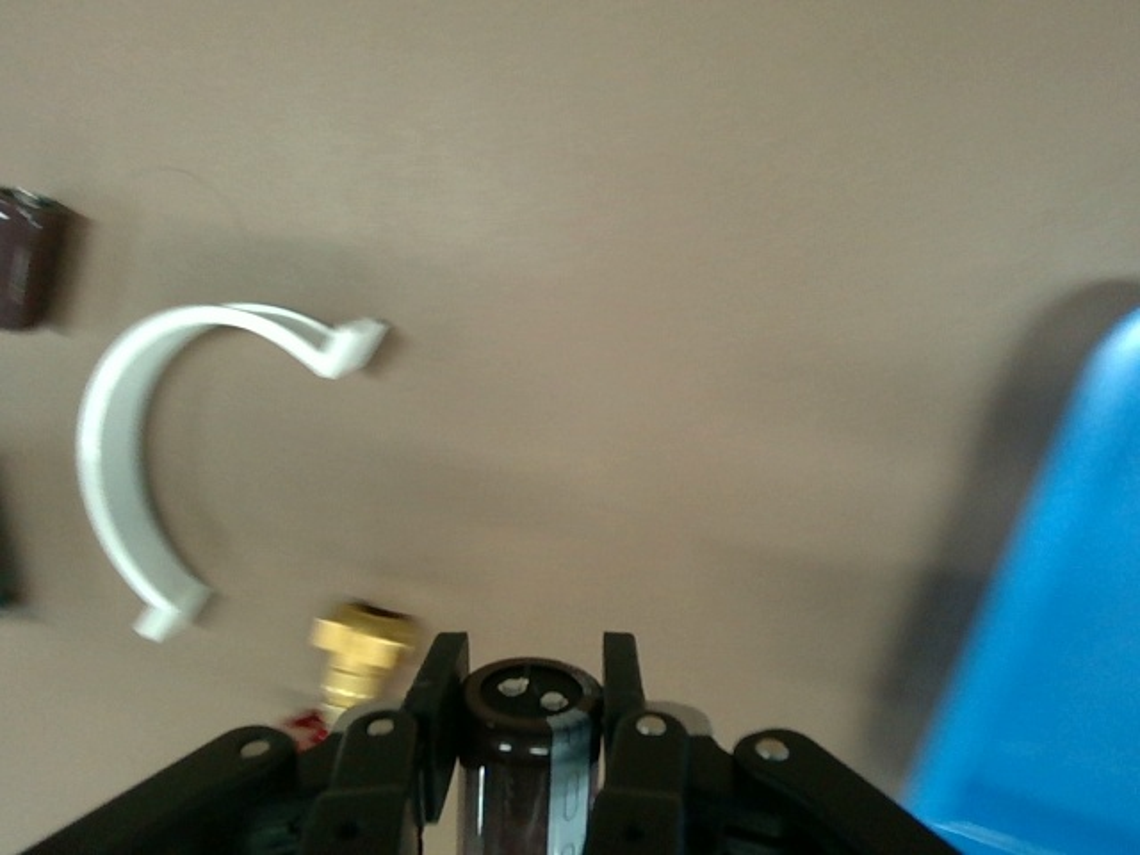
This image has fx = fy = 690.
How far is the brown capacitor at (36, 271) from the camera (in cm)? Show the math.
Actual size: about 6.0 cm
Opposite edges: (36, 195), (36, 325)
Size in pixels = 325 - 195 = 130 px
Distance = focal length * actual size / size in pixels = 690 * 6.0 / 130 = 31.8 cm
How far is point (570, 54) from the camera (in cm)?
26.6
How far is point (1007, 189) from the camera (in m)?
0.25
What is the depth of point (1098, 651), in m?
0.27
